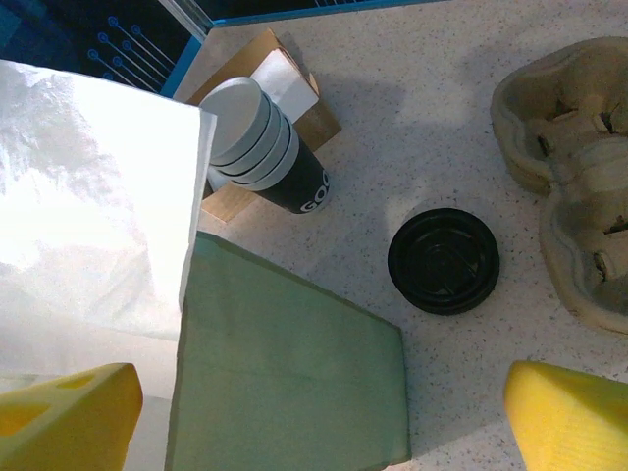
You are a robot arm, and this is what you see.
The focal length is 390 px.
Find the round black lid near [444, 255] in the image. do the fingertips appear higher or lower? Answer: The fingertips are lower in the image.
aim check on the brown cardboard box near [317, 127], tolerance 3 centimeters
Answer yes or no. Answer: yes
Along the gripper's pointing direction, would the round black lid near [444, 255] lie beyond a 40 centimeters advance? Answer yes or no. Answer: no
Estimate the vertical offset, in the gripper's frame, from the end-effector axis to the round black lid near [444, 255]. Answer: You'd move 3.5 inches down.
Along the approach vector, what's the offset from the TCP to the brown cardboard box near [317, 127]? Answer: Estimated 16.6 inches.
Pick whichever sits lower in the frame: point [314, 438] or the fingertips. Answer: In the frame, point [314, 438] appears lower than the fingertips.
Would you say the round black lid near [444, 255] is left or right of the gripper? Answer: Right, as far as I can tell.
